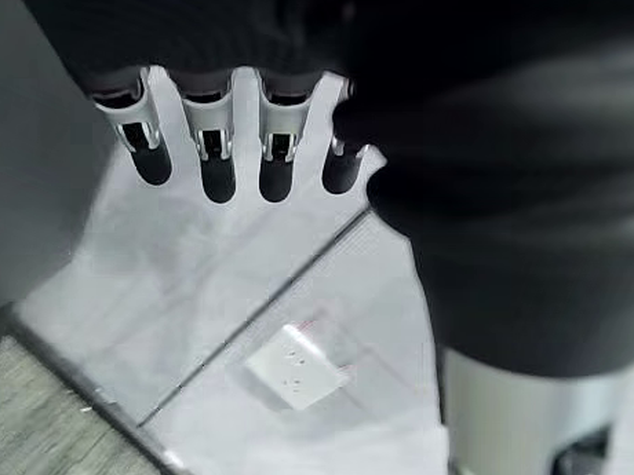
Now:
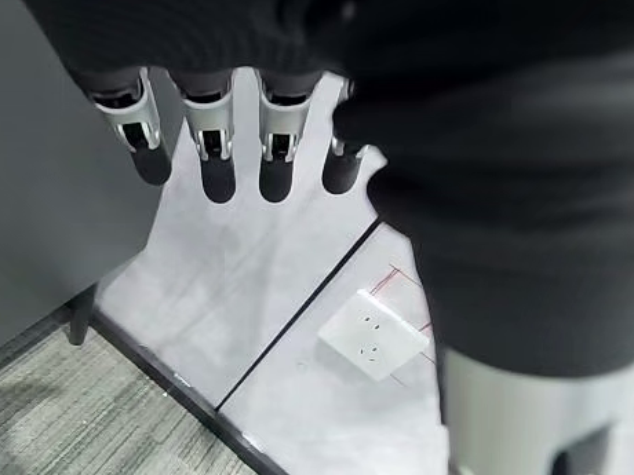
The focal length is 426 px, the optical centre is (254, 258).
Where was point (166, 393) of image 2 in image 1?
[88, 407]
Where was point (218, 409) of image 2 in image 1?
[141, 426]
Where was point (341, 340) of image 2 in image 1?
[266, 371]
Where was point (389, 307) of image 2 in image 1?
[313, 344]
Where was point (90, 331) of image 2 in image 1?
[5, 341]
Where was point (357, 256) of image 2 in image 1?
[287, 294]
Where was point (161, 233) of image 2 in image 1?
[90, 250]
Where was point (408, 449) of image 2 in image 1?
[324, 473]
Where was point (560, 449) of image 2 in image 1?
on the gripper
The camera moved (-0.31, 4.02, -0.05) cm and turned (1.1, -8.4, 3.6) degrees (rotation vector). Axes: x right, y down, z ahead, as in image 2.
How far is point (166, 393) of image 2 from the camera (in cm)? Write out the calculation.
Match in image 1: (88, 407)
Lens distortion: small
Corrected for the turn = (88, 407) rotated by (-1.1, 8.4, -3.6) degrees = (165, 418)
Shift in y = 418 - 393 = 25 px
Pixels from centre = 418 - 258 = 160 px
Depth = (focal length · move down - pixels from centre · move ahead) / shift = (426 · 4.02 - 160 · (-0.05)) / 25 = (1712.52 - (-8)) / 25 = 1720.52 / 25 = 68.8 cm
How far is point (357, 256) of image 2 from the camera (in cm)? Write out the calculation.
Match in image 1: (287, 294)
Lens distortion: small
Corrected for the turn = (287, 294) rotated by (-1.1, 8.4, -3.6) degrees = (354, 299)
Shift in y = 299 - 256 = 43 px
Pixels from centre = 299 - 258 = 41 px
Depth = (focal length · move down - pixels from centre · move ahead) / shift = (426 · 4.02 - 41 · (-0.05)) / 43 = (1712.52 - (-2.05)) / 43 = 1714.57 / 43 = 39.9 cm
